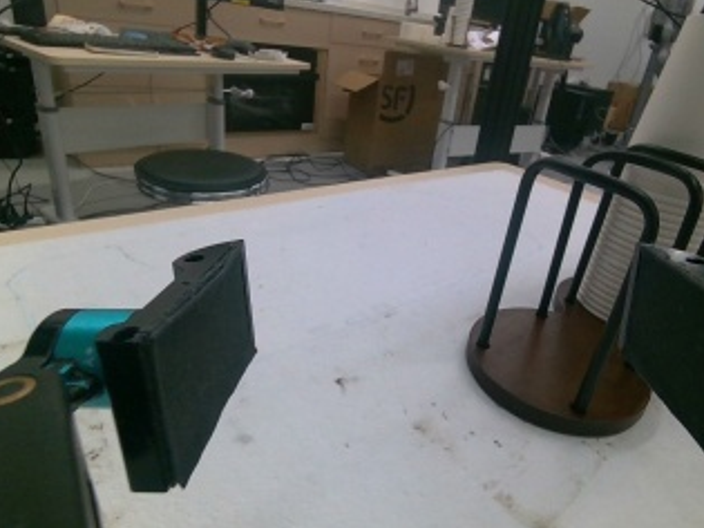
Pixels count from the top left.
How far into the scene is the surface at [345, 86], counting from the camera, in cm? 280.2cm
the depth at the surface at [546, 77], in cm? 285.9cm
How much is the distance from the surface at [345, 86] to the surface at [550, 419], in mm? 2791mm
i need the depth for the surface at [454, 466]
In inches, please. 8.7in
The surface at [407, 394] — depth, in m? 0.262m
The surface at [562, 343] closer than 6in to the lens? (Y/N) N
